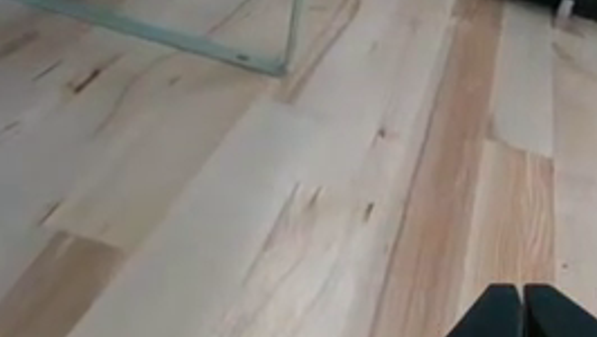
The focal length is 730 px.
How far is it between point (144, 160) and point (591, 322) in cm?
31.8

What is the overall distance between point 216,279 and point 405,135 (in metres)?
0.18

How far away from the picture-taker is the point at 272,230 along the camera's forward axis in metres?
0.35

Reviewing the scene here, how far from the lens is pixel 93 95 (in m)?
0.43

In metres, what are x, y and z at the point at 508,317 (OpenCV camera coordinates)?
(0.026, 0.019, 0.087)

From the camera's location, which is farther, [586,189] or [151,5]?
[151,5]

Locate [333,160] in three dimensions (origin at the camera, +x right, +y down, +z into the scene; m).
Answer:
(0.021, -0.004, 0.415)

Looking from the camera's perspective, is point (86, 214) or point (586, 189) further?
point (586, 189)

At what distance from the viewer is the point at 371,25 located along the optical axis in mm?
583

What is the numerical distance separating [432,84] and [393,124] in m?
0.07

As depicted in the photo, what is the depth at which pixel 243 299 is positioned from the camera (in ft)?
0.99

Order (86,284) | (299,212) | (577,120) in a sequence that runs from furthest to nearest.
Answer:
(577,120) → (299,212) → (86,284)

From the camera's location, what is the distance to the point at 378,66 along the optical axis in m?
0.53

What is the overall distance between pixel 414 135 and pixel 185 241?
0.18 meters

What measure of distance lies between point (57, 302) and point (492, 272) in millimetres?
189

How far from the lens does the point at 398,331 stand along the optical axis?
299mm

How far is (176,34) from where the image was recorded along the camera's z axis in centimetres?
51.0

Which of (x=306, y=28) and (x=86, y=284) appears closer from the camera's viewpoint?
(x=86, y=284)

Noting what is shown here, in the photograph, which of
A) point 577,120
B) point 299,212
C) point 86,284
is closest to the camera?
point 86,284

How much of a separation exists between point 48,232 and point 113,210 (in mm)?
30

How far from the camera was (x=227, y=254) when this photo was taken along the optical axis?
12.85 inches

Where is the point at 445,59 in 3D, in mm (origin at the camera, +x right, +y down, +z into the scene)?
(112, -83, 549)

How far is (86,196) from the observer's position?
1.144ft
